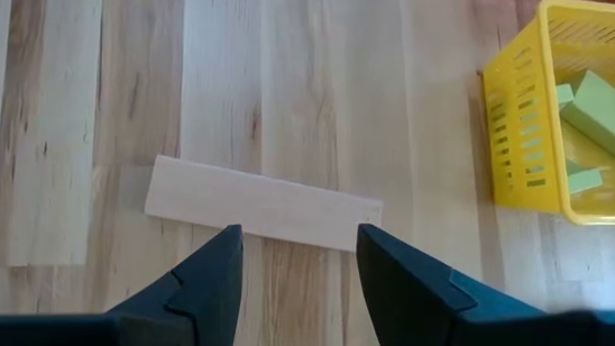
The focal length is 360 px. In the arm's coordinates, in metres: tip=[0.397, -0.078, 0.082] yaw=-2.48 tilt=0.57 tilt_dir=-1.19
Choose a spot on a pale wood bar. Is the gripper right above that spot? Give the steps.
Pale wood bar: at (263, 211)
Going straight down, the gripper lands at: (258, 242)
Gap right in the picture ≈ 0.001 m
Gap up in the picture ≈ 0.016 m
Picture right, in the arm's axes = (cos(yaw), sin(yaw)) = (cos(-2.48), sin(-2.48)) = (-0.789, -0.614)
Picture up, in the arm's axes = (-sin(yaw), cos(yaw)) = (0.614, -0.789)
Move = gap right × picture right + gap up × picture up = 0.001 × (-0.789, -0.614) + 0.016 × (0.614, -0.789) = (0.009, -0.013) m
New position = tip + move = (0.397, -0.078) + (0.009, -0.013) = (0.406, -0.091) m
Distance to move = √(0.009² + (-0.013)²) = 0.016 m
Lined up (within 0.02 m)? 0.016 < 0.02, so yes
